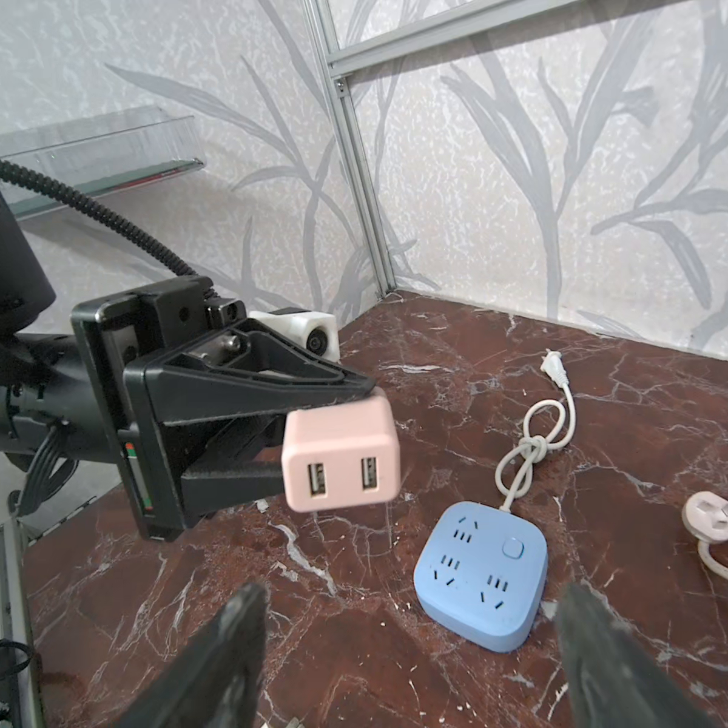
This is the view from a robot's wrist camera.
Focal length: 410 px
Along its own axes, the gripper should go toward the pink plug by 2 cm left and 0 cm up.
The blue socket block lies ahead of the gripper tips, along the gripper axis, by 17 cm.
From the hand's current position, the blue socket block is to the right.
